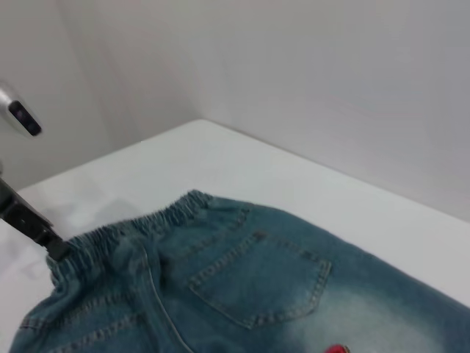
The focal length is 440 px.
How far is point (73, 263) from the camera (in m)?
0.494
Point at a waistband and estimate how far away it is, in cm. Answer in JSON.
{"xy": [90, 248], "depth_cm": 51.1}
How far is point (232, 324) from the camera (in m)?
0.415
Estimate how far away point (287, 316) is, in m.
0.411
